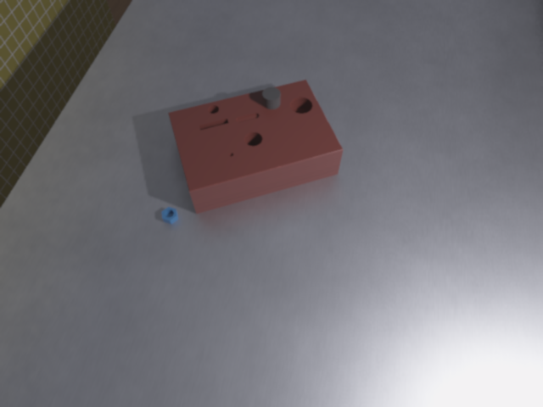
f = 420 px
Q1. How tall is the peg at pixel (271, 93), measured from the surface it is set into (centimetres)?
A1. 1.5 cm

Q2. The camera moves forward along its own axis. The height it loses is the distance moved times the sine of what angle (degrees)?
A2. 59°

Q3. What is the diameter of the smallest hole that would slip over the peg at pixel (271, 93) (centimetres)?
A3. 2.1 cm

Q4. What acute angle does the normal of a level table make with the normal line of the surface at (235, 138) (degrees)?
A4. 0°

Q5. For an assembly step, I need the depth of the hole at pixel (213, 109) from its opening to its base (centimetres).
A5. 1.1 cm

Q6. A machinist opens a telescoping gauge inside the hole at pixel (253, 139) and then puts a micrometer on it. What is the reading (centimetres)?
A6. 2.0 cm

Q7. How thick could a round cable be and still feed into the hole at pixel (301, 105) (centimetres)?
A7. 2.7 cm

